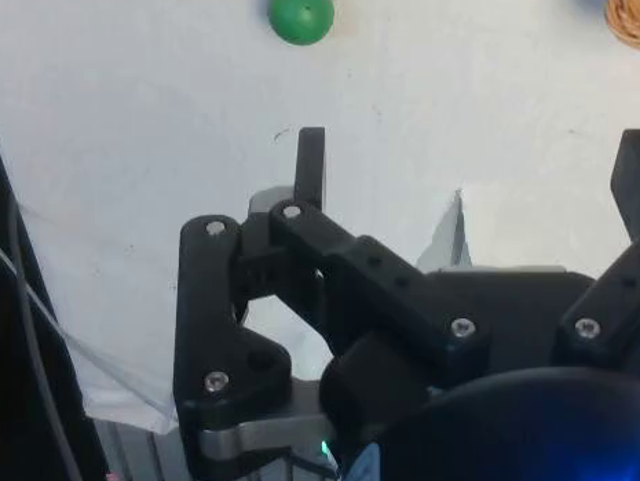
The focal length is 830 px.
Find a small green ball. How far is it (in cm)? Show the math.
Pixel: (300, 4)
Opposite edges: (269, 11), (333, 11)
Span in pixels = 333 - 269 = 64 px
Actual span ~ 4.2 cm
Distance = focal length * actual span / span in pixels = 830 * 4.2 / 64 = 54.5 cm
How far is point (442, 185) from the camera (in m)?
0.687
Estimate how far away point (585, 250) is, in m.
0.733
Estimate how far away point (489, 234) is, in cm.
72.4
